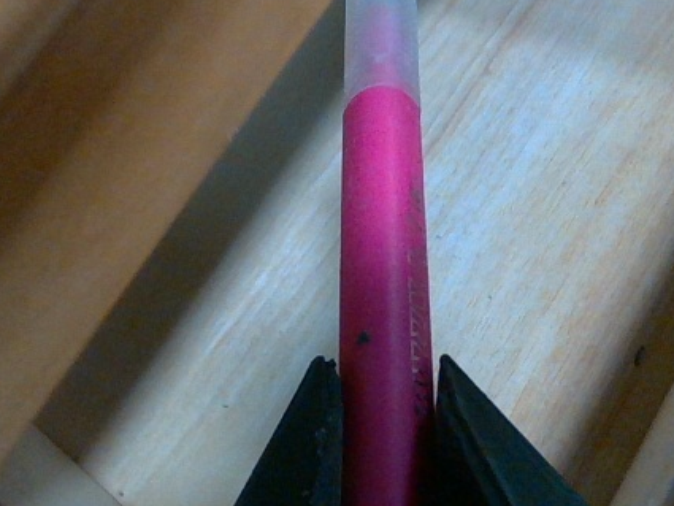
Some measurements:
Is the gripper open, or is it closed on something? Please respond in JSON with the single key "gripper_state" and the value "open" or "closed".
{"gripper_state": "closed"}
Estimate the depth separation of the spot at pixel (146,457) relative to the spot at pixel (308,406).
16.5 cm.
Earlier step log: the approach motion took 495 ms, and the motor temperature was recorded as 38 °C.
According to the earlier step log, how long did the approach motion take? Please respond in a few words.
It took 495 ms.
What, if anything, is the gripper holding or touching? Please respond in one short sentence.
The gripper is holding a pink, marker-like object with a translucent end.
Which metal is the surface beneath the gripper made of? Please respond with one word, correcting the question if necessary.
Wood
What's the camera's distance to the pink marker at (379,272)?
10.1 cm.
